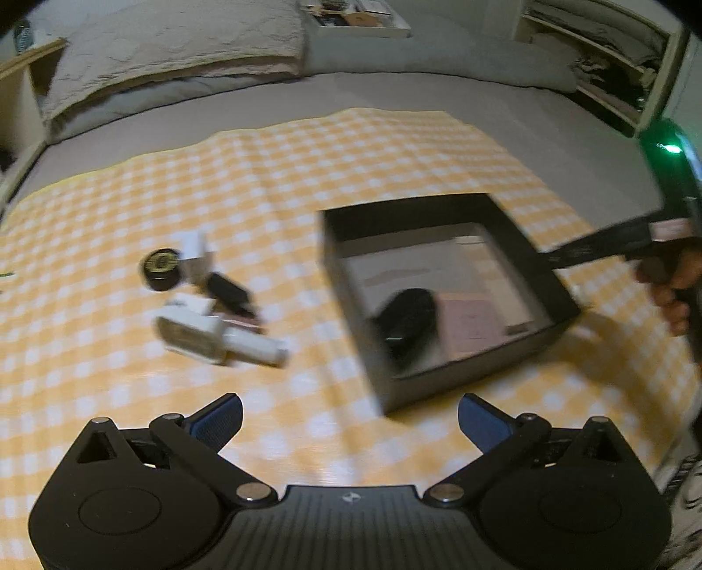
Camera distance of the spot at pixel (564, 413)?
~9.8 inches
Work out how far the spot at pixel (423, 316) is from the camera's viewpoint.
~10.6 inches
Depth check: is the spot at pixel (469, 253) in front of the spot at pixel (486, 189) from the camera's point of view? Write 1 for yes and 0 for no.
1
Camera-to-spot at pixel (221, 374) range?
~10.1 inches
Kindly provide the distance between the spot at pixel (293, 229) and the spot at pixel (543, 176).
~20.1 inches
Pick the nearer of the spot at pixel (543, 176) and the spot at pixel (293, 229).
The spot at pixel (293, 229)
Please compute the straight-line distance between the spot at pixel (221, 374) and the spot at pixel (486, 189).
~17.9 inches
